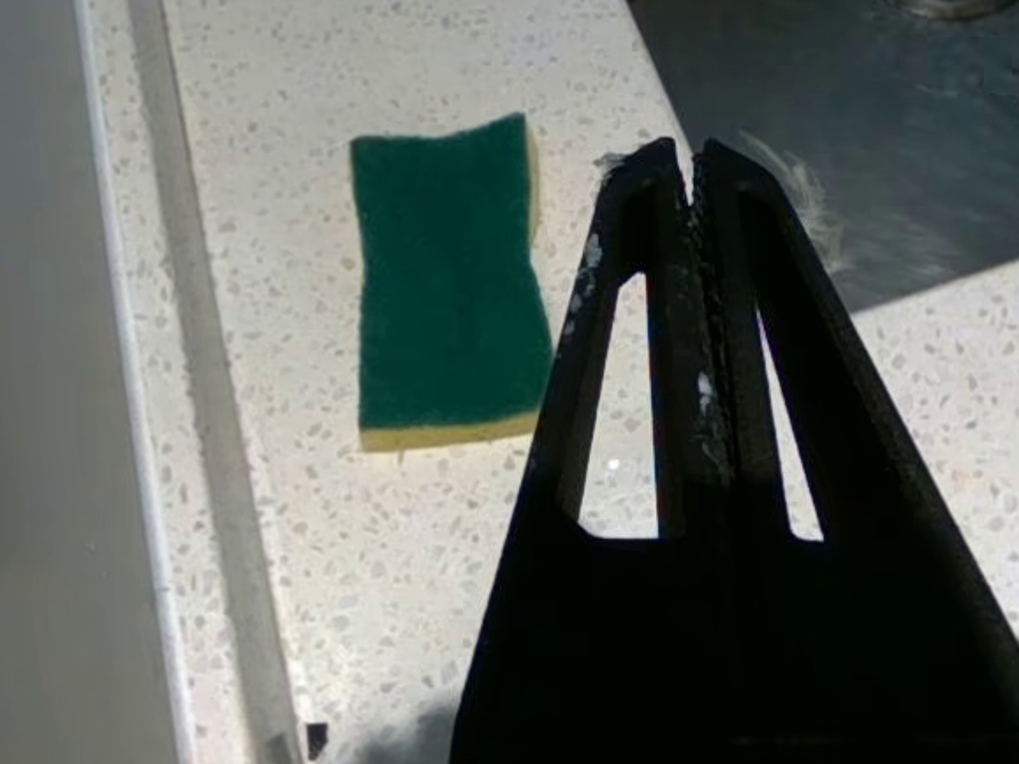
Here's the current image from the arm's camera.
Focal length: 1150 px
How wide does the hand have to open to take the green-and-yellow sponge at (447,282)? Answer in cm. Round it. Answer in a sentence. It's about 5 cm across.
